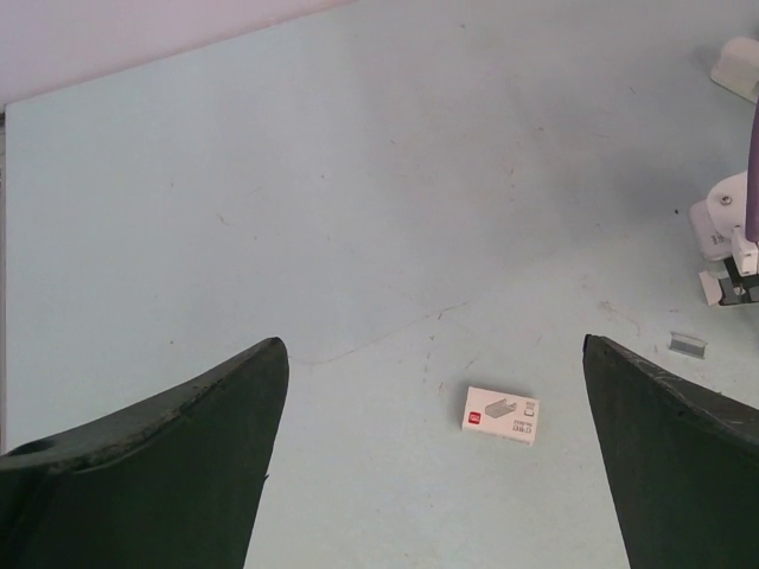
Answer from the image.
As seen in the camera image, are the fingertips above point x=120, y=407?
Yes.
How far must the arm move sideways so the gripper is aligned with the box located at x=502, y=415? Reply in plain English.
1.9 in to the right, approximately.
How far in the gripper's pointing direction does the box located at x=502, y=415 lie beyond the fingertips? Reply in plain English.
Still 3.4 in.
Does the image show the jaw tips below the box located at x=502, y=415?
No.
